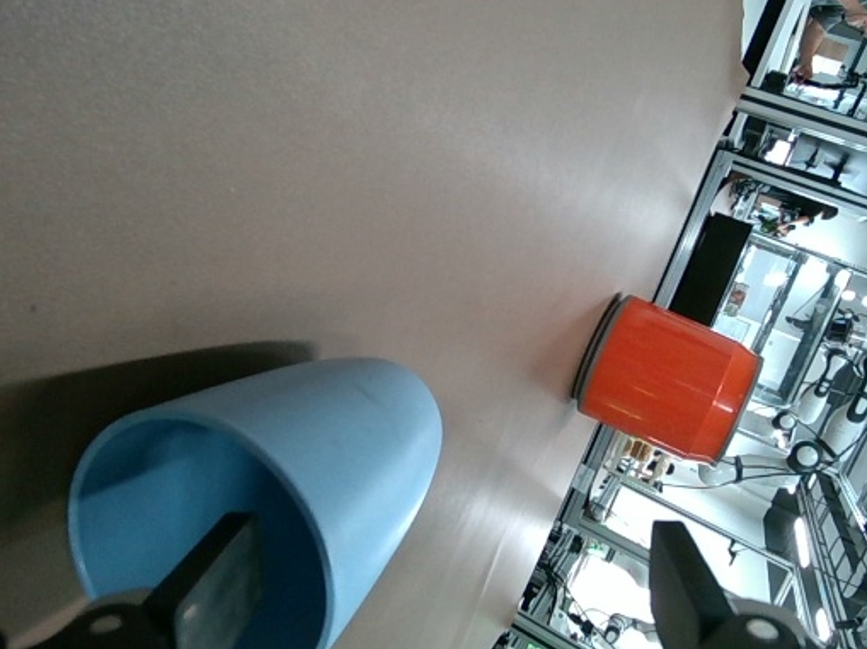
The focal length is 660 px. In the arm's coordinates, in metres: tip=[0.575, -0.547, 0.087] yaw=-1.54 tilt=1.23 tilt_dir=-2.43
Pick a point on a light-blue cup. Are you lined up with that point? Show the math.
Light-blue cup: pixel (324, 447)
Spot straight below the gripper: (358, 500)
Error right in the image ≈ 0.005 m (as if seen from straight overhead; perspective puts the point's pixel left of the landing spot)
Error up in the image ≈ 0.011 m
Image right, in the arm's axes = (cos(yaw), sin(yaw)) = (cos(-1.54), sin(-1.54)) = (0.031, -1.000)
Image up, in the arm's axes = (-sin(yaw), cos(yaw)) = (1.000, 0.031)
Move = error right · image right + error up · image up = 0.005 · (0.031, -1.000) + 0.011 · (1.000, 0.031) = (0.011, -0.005) m
Target = tip + move = (0.575, -0.547) + (0.011, -0.005) = (0.586, -0.552) m
Distance to move = √(0.011² + (-0.005)²) = 0.012 m
Lined up (within 0.02 m)? 0.012 < 0.02, so yes
